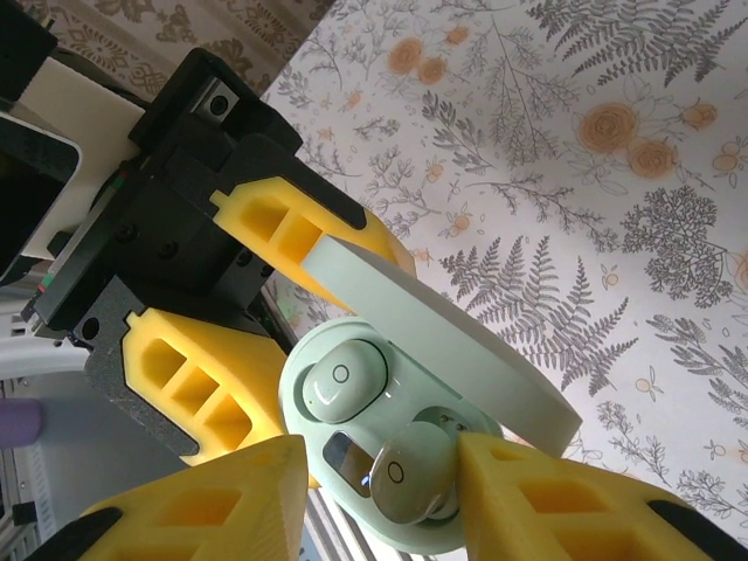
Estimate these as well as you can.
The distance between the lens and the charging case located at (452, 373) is eighty-one millimetres.
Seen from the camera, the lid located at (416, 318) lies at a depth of eighty-four millimetres.
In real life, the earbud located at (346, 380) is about twenty-one millimetres long.
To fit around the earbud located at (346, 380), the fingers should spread fifteen millimetres.
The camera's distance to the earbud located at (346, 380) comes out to one hundred one millimetres.
